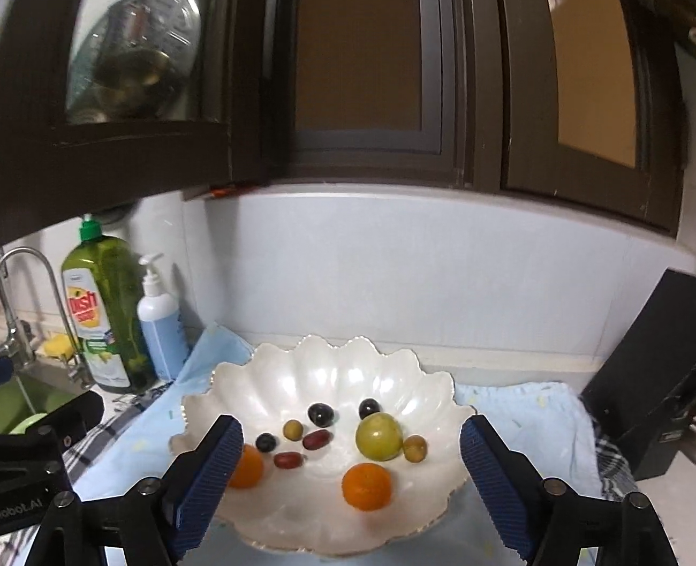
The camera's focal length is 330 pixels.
Is the scalloped white bowl at column 326, row 380 more distant from the camera than 20 centimeters?
yes

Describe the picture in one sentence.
Two dark robot grippers reach toward a scalloped white bowl of assorted fruit on a light blue cloth, with soap bottles and a sink to the left and dark cabinets above.

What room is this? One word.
Kitchen

